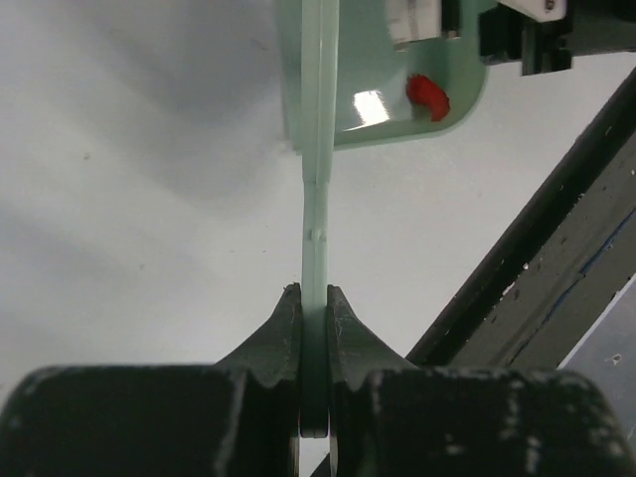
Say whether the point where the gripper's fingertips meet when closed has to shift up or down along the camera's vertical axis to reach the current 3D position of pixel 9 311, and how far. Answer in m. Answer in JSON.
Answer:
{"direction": "down", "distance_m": 0.023}

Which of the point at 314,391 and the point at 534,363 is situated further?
the point at 534,363

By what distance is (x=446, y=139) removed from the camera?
278 millimetres

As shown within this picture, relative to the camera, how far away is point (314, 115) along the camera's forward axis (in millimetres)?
107

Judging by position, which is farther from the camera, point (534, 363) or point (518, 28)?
point (534, 363)

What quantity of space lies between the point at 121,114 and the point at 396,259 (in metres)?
0.205

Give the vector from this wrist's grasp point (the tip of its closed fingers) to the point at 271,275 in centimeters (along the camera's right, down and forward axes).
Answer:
(-3.3, 0.6, 11.9)

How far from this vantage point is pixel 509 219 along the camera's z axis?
315 mm

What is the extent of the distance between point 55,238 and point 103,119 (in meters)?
0.074

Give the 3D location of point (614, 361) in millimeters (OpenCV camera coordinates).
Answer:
(309, 125, 404)

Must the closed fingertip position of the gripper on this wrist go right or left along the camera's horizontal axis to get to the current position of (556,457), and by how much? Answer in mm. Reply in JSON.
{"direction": "right", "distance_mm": 20}

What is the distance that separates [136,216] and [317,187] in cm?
16.0

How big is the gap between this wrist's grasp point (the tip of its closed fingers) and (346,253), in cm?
13.3

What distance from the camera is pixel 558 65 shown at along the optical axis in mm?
144

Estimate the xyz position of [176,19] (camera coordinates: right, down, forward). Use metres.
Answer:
(-0.079, -0.121, 0.208)

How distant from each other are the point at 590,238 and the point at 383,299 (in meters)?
0.202

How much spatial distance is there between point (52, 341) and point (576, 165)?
16.00 inches

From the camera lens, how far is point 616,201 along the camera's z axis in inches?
13.25

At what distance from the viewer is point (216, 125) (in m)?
0.230

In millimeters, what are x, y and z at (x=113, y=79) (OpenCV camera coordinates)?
(-113, -89, 208)

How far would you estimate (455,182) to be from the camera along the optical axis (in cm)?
29.1

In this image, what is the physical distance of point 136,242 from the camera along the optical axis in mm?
235

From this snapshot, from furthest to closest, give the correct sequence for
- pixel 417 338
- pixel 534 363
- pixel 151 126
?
pixel 534 363 → pixel 417 338 → pixel 151 126

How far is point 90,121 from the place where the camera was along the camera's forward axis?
210 millimetres

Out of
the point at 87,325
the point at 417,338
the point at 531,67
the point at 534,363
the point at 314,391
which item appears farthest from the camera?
the point at 534,363

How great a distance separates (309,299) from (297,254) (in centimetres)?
15.6

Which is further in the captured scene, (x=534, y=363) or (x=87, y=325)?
(x=534, y=363)
